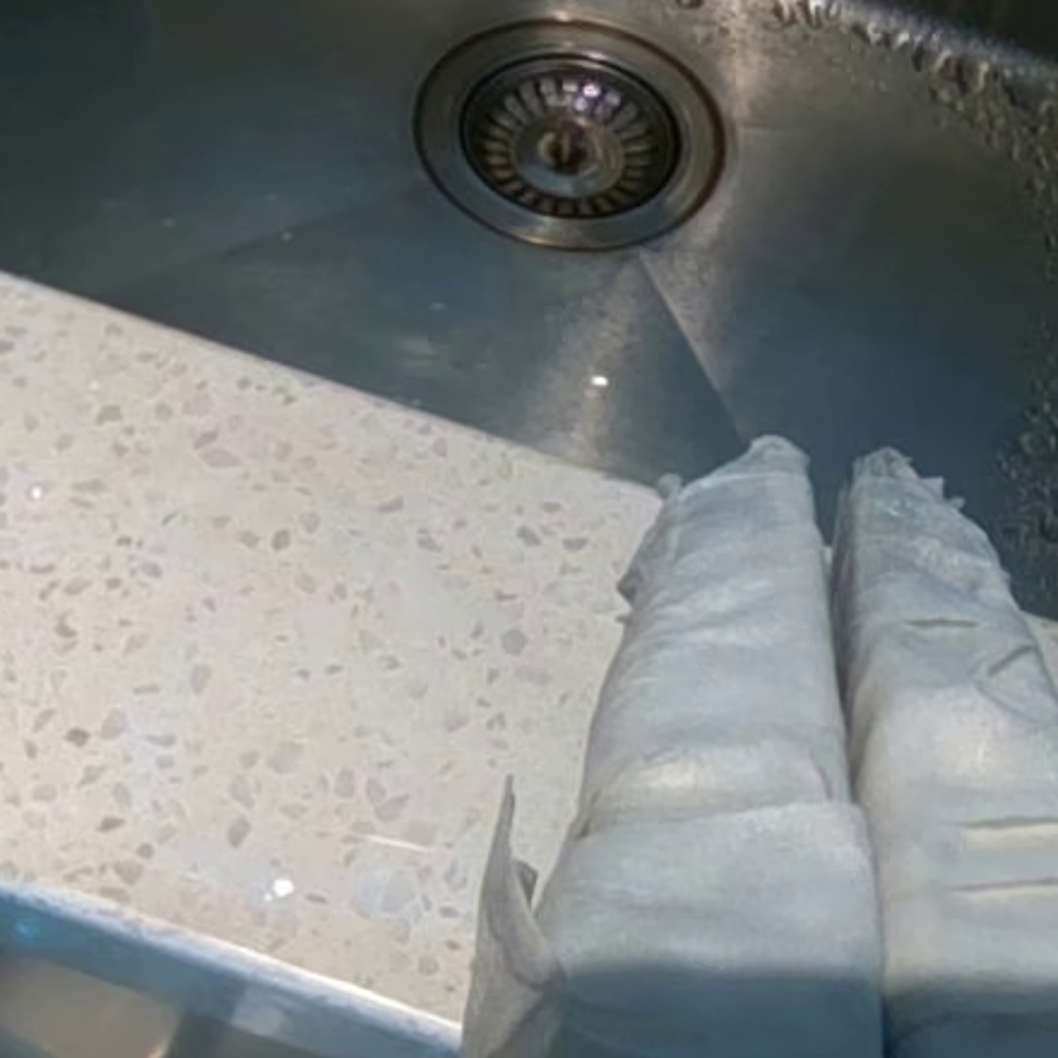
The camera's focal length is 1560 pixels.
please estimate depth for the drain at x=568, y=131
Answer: 59.9 cm
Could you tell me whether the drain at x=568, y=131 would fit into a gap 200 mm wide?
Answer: yep
